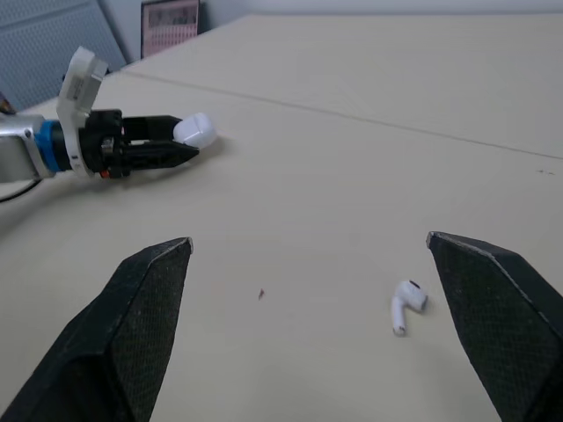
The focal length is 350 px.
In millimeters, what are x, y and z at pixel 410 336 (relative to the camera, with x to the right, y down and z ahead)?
(65, 62, 171)

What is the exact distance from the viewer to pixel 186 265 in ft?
0.335

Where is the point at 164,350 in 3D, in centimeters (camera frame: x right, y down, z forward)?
(-2.7, 3.2, 8.0)

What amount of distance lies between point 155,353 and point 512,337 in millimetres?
73

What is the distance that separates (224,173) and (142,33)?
1022mm

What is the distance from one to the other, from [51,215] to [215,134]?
0.180m

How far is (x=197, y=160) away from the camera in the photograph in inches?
14.33

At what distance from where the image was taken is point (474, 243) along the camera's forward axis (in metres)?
0.084

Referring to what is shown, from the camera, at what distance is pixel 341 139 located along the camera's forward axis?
335 millimetres

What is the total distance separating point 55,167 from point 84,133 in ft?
0.151

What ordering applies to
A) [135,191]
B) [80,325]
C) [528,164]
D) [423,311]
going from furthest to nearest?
[135,191] > [528,164] > [423,311] > [80,325]

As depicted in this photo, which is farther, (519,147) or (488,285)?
(519,147)

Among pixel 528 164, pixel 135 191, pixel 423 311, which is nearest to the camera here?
pixel 423 311

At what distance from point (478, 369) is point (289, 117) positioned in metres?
0.351

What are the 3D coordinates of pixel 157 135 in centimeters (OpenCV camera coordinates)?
(-13.4, -8.4, 37.2)

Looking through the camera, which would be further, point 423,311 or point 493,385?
point 423,311

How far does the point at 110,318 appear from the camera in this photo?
0.200 ft

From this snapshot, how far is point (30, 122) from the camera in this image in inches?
12.36

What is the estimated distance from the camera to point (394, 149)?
0.304 m

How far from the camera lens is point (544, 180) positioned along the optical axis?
0.239 meters

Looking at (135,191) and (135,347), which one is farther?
(135,191)

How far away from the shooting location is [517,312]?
0.212 ft

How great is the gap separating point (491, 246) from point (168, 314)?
7.8 centimetres
